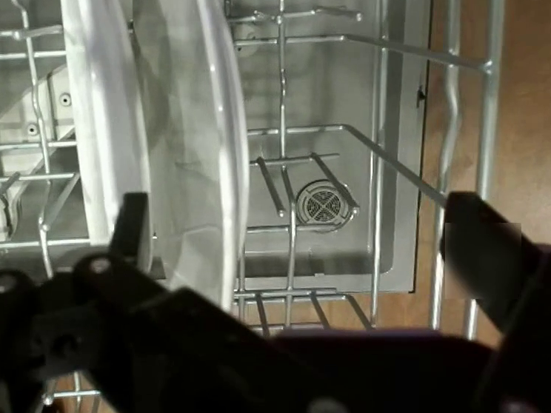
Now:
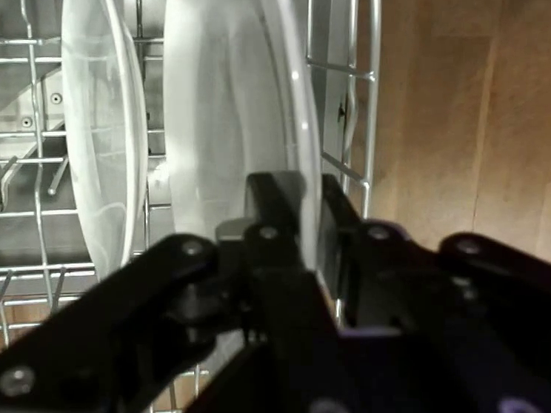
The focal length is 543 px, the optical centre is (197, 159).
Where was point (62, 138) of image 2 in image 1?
[73, 148]
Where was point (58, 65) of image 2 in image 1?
[63, 60]
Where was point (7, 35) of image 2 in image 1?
[3, 26]
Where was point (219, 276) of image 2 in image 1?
on the gripper
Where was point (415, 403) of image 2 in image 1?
on the gripper
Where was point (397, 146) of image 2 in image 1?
hidden
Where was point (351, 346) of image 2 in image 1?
on the gripper
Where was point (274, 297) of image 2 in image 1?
on the gripper
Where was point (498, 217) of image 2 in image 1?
out of view
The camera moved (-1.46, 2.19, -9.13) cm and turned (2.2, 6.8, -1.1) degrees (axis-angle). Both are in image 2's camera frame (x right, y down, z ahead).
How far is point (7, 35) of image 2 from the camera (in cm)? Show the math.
In image 1: (3, 26)
Lens distortion: small
Without the rotation = (3, 26) rotated by (-2.2, -6.8, 1.1) degrees = (-69, 37)
Disparity in x = -69 - 7 = -76 px
Pixels from centre = -69 - 197 = -266 px
Depth = (focal length × move right - pixels from centre × move ahead) / disparity = (543 × (-1.46) - (-266) × (-9.13)) / (-76) = (-792.78 - 2428.58) / (-76) = -3221.36 / (-76) = 42.4 cm
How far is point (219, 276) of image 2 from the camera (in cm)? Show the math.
In image 1: it moves with the camera, so can't triangulate
Depth by eye ≈ 12.0 cm
